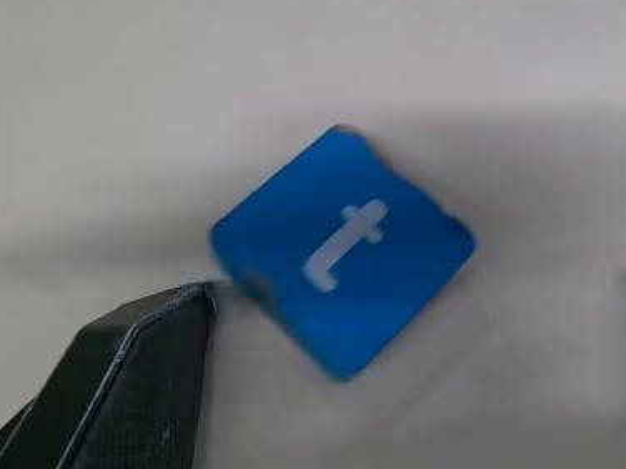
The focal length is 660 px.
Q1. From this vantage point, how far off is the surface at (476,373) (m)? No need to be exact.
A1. It's 0.10 m away.

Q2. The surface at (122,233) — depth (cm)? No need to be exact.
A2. About 11 cm.

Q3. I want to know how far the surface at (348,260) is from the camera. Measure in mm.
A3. Looks like 99 mm.

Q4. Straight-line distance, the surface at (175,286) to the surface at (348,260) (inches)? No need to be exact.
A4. 1 in or so.

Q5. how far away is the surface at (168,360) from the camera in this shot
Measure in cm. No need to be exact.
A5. Somewhere near 8 cm.

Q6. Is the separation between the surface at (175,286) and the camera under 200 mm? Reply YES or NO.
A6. YES

